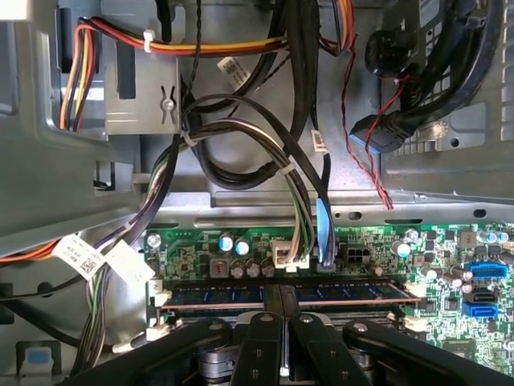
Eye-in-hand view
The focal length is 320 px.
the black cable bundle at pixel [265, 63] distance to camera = 16.0 centimetres
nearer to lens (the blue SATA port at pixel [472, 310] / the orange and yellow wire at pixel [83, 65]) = The orange and yellow wire
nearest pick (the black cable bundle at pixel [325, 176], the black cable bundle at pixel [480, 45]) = The black cable bundle at pixel [480, 45]
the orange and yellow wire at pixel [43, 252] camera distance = 15.5 centimetres
